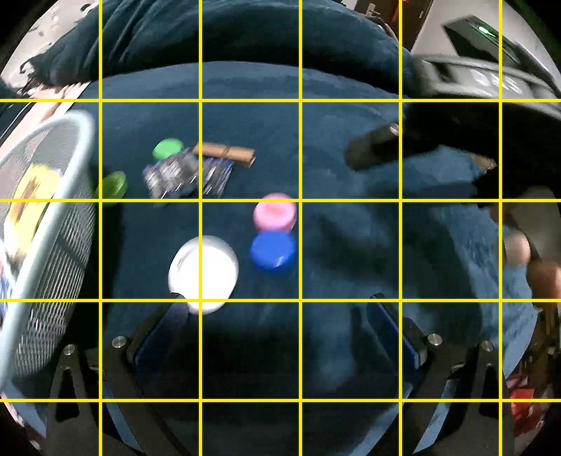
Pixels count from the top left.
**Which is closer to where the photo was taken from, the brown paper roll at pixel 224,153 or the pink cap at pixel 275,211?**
the pink cap

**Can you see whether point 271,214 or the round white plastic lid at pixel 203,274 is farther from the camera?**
point 271,214

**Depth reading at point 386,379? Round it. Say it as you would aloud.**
eleven centimetres

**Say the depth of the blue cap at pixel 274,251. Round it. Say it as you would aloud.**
thirteen centimetres

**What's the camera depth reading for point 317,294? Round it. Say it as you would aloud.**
fourteen centimetres

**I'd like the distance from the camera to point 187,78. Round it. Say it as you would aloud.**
thirty-two centimetres

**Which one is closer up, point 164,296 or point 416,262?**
point 164,296

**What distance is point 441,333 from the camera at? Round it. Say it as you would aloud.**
thirteen centimetres

